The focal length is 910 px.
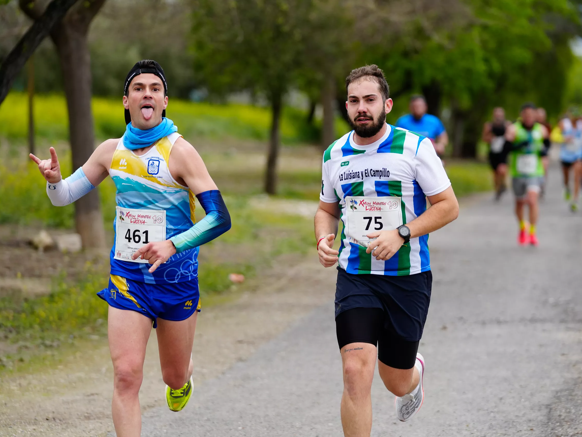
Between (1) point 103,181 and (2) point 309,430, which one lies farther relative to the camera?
(1) point 103,181

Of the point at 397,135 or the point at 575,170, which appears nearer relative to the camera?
the point at 397,135

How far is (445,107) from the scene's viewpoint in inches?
1979

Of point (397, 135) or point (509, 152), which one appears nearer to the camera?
point (397, 135)

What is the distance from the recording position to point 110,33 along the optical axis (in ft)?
82.1

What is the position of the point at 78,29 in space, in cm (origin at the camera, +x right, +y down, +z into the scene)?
(-287, -256, 1233)

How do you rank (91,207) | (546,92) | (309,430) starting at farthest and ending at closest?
(546,92), (91,207), (309,430)

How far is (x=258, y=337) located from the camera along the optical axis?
8.10 m

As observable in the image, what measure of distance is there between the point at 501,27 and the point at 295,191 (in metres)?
10.7

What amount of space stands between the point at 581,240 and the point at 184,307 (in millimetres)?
11028

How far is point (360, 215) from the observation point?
15.1 feet

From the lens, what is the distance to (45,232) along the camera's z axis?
12375 millimetres

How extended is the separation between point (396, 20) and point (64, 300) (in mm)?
13470

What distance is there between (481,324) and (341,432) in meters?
3.43

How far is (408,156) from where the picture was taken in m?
4.52

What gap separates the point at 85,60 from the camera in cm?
1253

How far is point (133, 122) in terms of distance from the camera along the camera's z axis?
464cm

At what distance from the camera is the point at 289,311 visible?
929 centimetres

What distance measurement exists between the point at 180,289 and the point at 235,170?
26991 mm

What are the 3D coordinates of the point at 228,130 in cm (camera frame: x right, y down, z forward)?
(-353, -496, 5132)

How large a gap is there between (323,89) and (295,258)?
13.1 metres

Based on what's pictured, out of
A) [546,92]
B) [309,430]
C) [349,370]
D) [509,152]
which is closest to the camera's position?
[349,370]

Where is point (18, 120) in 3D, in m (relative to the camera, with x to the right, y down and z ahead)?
(-10.79, -3.88, 36.20)
